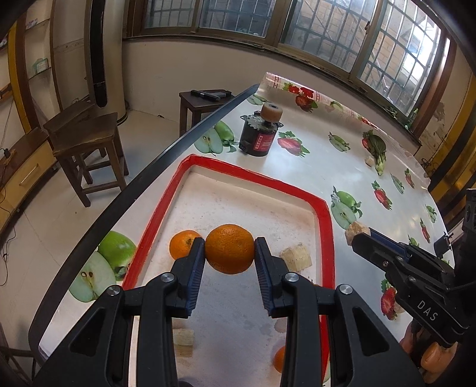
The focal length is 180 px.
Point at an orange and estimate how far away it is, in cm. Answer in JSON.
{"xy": [228, 245], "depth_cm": 11.0}
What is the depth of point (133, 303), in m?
0.064
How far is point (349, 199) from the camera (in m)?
0.300
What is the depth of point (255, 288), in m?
0.174
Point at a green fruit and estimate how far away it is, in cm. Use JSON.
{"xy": [96, 276], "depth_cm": 13.6}
